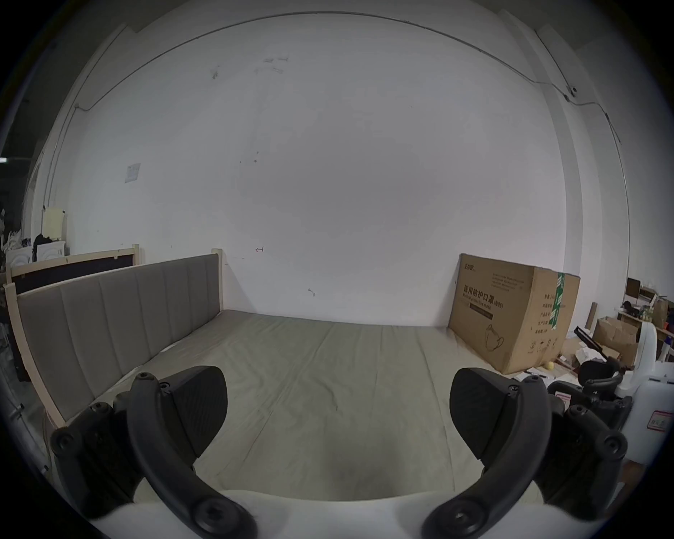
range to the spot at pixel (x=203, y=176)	1073 mm
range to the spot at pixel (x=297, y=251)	1153 mm
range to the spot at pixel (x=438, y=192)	1100 mm
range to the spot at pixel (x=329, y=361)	766 mm
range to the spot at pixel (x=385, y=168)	1081 mm
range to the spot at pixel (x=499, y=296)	775 mm
